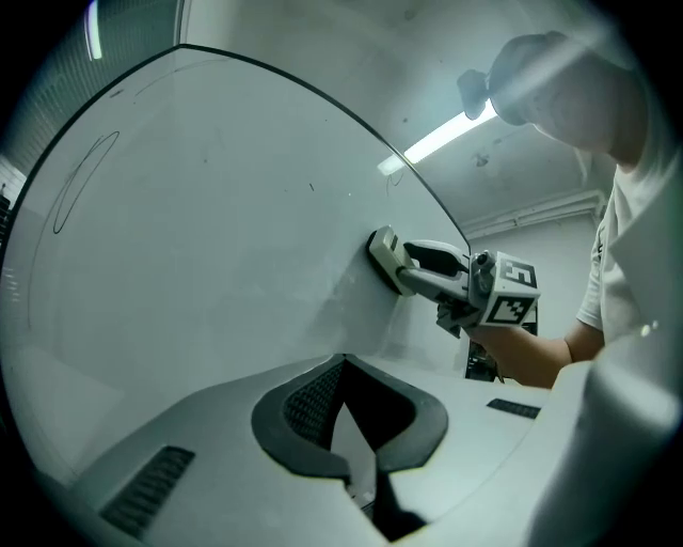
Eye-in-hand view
- the depth at the spot at [311, 131]?
A) 53.3 cm
B) 20.7 cm
C) 12.9 cm
D) 33.2 cm
- B) 20.7 cm
- Which is nearer to us in this shot, the spot at [448, 213] or the spot at [304, 206]?
A) the spot at [448, 213]
B) the spot at [304, 206]
- B) the spot at [304, 206]
- Tell me which of the spot at [312, 223] and the spot at [302, 354] is more distant from the lens.
A) the spot at [312, 223]
B) the spot at [302, 354]
- A) the spot at [312, 223]
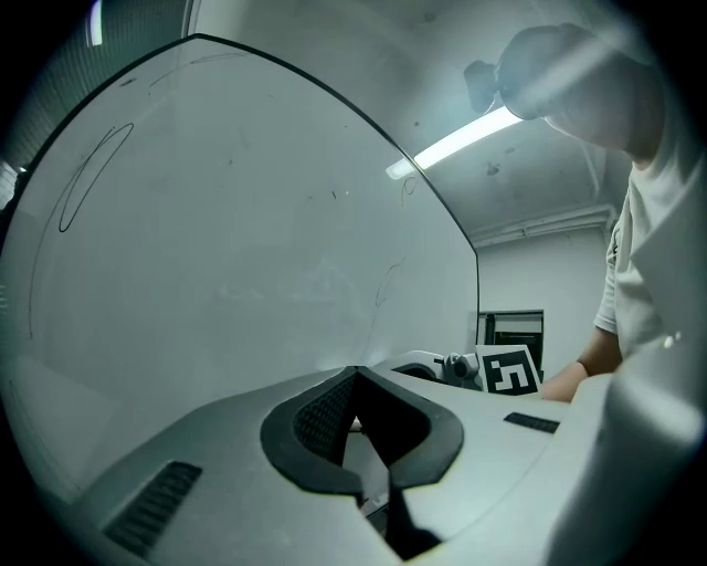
- the depth at the spot at [465, 187]?
A) 628.8 cm
B) 1143.5 cm
C) 190.2 cm
D) 345.8 cm
- C) 190.2 cm
- Which is nearer to us in this shot, the spot at [441, 316] or the spot at [470, 325]?
A) the spot at [470, 325]
B) the spot at [441, 316]
- B) the spot at [441, 316]
- Tell me which of the spot at [272, 262] and the spot at [384, 242] is more distant from the lens.
A) the spot at [384, 242]
B) the spot at [272, 262]
- A) the spot at [384, 242]
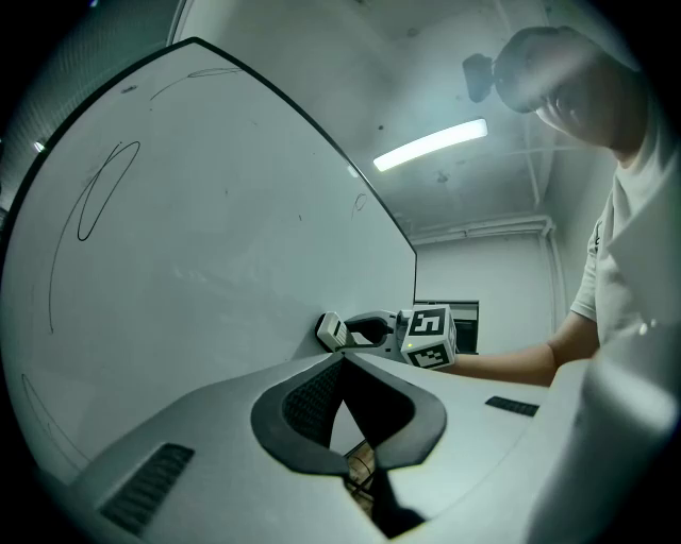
- the depth at the spot at [200, 215]?
A) 15.9 cm
B) 29.1 cm
- A) 15.9 cm
- Which is nearer to us in this shot, the spot at [441, 277] or the spot at [210, 284]?
A) the spot at [210, 284]
B) the spot at [441, 277]
- A) the spot at [210, 284]
- Tell me which of the spot at [466, 271] and the spot at [490, 299] is more distant from the lens.
A) the spot at [466, 271]
B) the spot at [490, 299]
- A) the spot at [466, 271]
